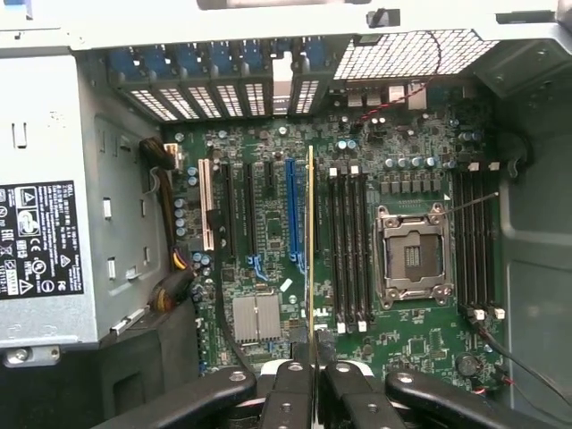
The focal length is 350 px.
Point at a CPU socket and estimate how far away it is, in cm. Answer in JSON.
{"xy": [412, 246], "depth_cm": 34.5}
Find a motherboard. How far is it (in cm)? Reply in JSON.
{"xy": [396, 283], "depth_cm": 34.4}
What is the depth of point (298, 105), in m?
0.304
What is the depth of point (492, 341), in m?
0.310
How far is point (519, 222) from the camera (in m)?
0.329
